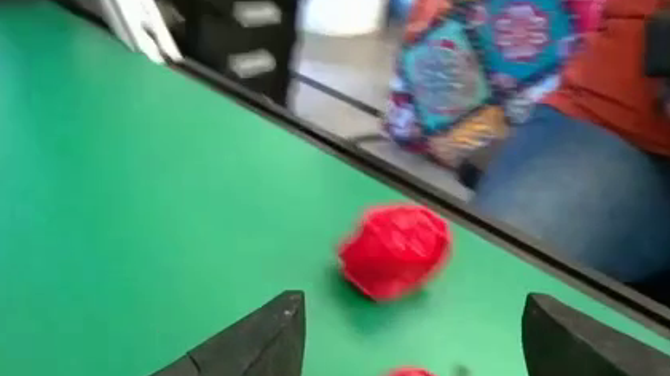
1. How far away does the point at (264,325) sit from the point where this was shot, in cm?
8.3 cm
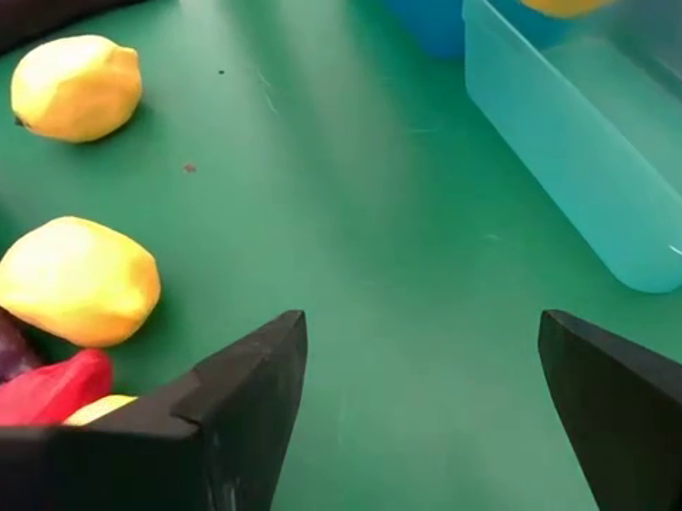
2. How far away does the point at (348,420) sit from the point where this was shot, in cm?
20.5 cm
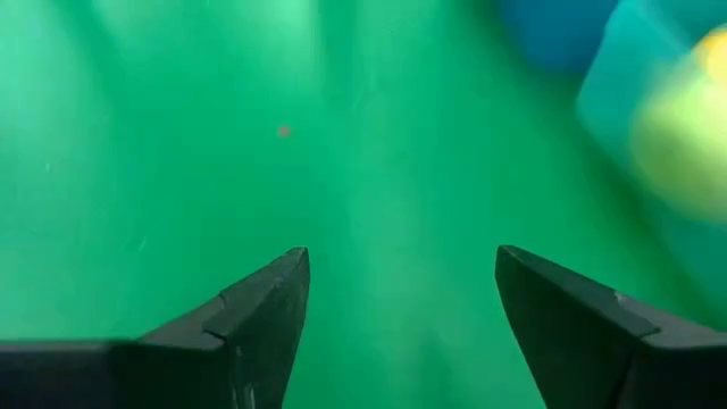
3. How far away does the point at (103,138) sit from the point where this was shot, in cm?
21.8 cm
